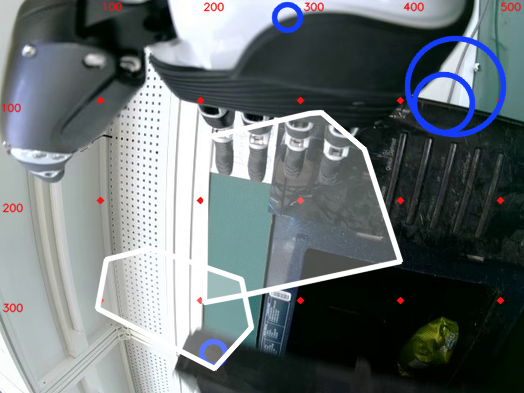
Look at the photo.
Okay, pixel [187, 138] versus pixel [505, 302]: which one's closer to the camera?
pixel [505, 302]
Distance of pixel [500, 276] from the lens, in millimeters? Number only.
219
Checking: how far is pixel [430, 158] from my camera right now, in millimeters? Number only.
187
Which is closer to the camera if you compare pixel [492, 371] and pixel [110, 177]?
pixel [492, 371]
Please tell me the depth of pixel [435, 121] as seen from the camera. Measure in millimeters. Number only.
182
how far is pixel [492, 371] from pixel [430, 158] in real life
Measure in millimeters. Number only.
242
